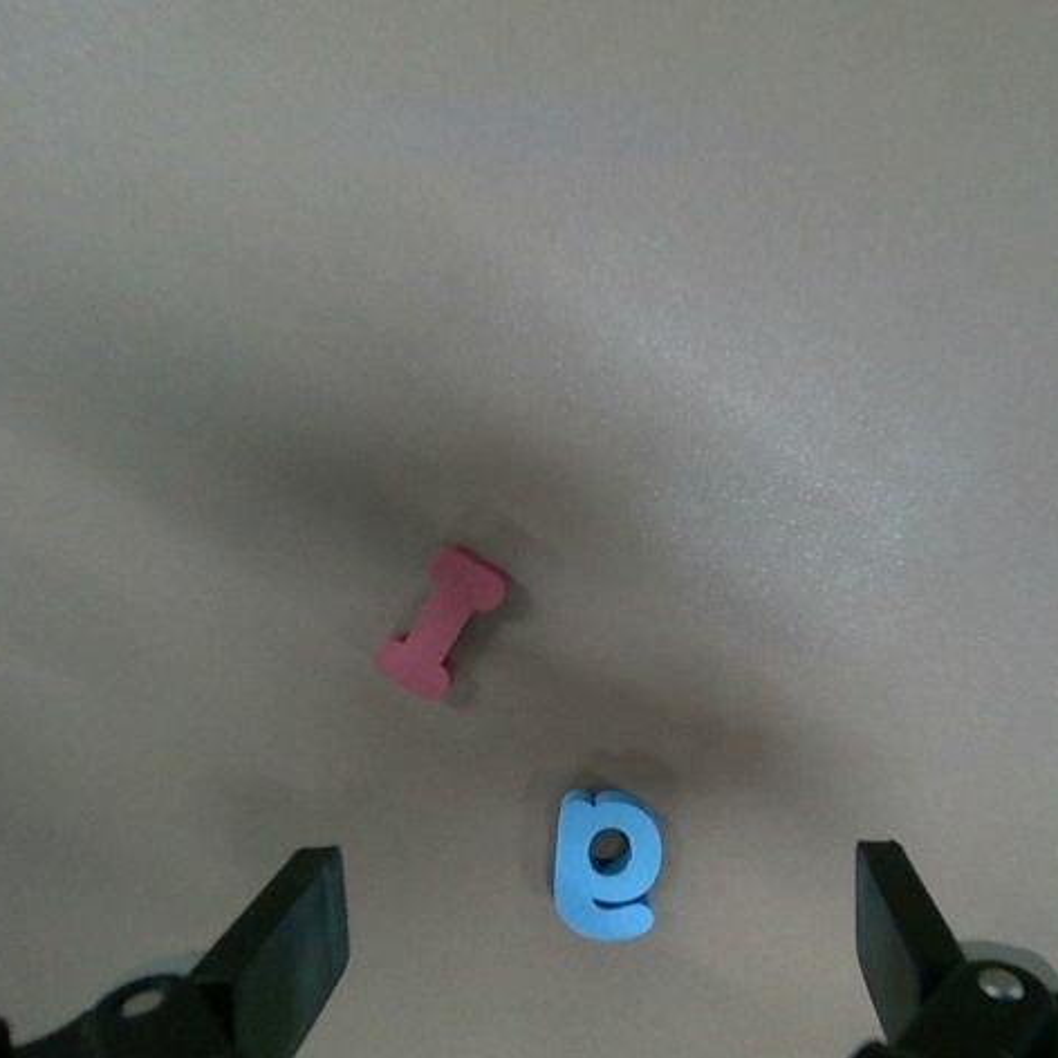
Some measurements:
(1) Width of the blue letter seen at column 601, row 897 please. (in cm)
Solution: 2.3 cm
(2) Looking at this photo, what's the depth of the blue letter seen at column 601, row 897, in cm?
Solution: 19.3 cm
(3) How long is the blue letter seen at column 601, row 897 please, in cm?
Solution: 3.4 cm
